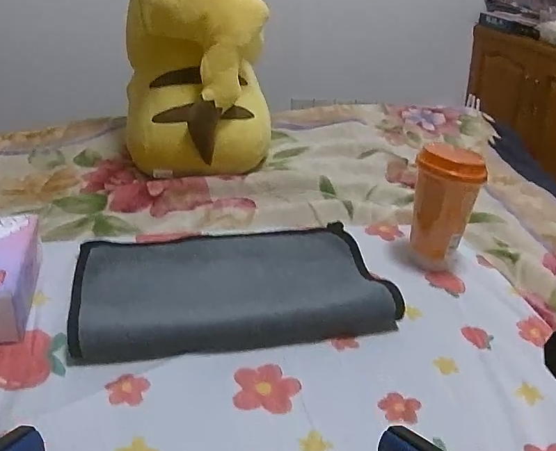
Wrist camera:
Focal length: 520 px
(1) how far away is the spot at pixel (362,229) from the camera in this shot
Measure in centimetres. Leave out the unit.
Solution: 64.6
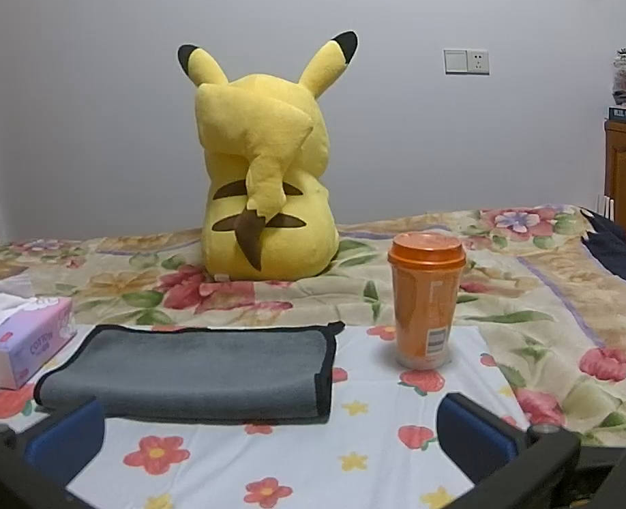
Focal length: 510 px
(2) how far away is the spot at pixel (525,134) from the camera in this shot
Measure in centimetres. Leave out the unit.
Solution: 173.9
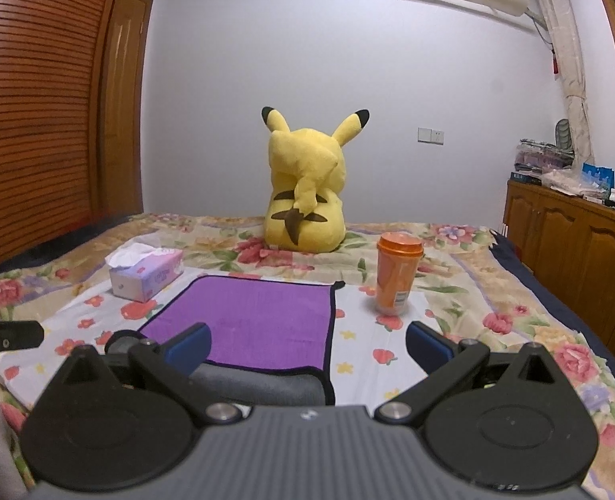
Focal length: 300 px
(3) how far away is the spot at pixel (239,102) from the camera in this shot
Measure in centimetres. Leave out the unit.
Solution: 165.0
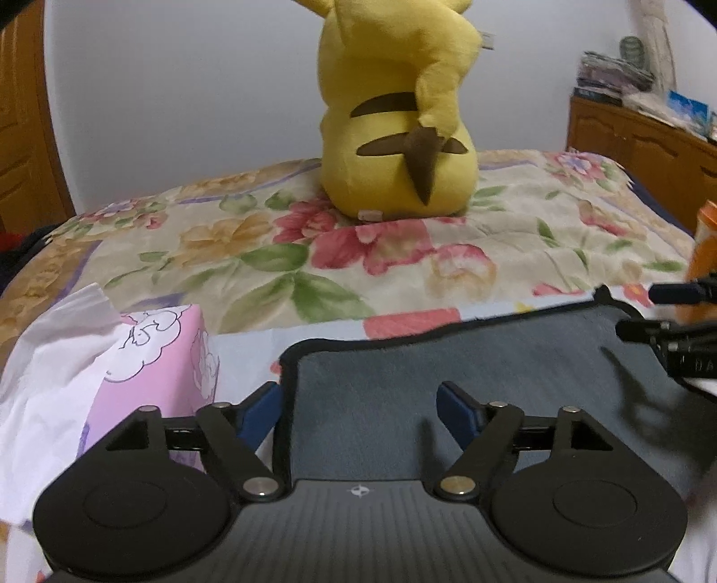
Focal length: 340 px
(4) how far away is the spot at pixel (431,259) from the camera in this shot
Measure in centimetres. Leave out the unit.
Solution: 35.9
